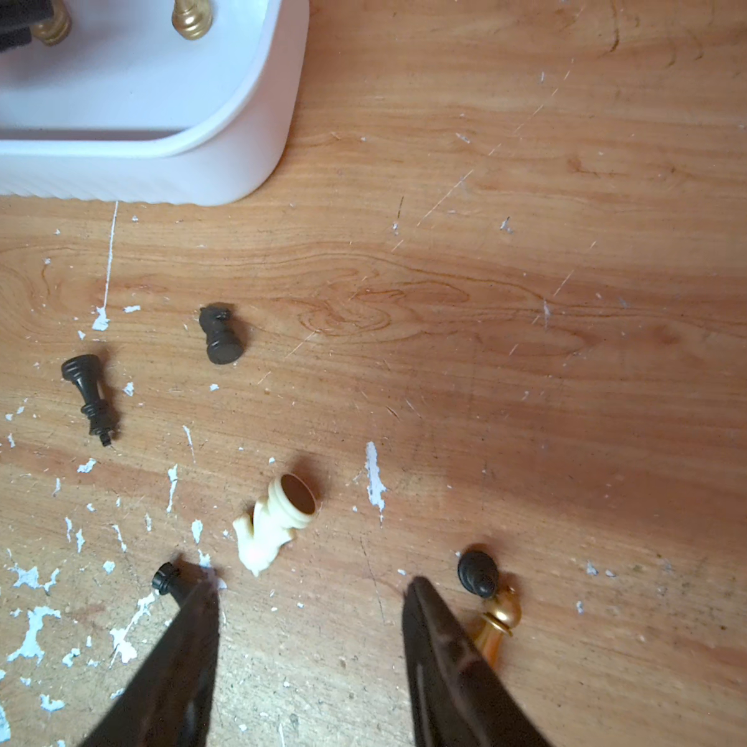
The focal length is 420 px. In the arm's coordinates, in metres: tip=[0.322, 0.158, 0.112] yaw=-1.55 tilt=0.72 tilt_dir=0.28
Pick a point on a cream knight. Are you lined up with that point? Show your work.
Cream knight: at (272, 524)
Going straight down, the gripper lands at: (366, 536)
Offset right in the picture ≈ -0.038 m
Offset up in the picture ≈ 0.006 m
Picture right, in the arm's axes = (cos(yaw), sin(yaw)) = (cos(-1.55), sin(-1.55)) = (0.021, -1.000)
Picture up, in the arm's axes = (-sin(yaw), cos(yaw)) = (1.000, 0.021)
Move = offset right × picture right + offset up × picture up = -0.038 × (0.021, -1.000) + 0.006 × (1.000, 0.021) = (0.005, 0.038) m
Target = tip + move = (0.322, 0.158) + (0.005, 0.038) = (0.327, 0.196) m
Length of the move = √(0.005² + 0.038²) = 0.038 m
Lined up (within 0.02 m)? 0.038 ≥ 0.02, so no
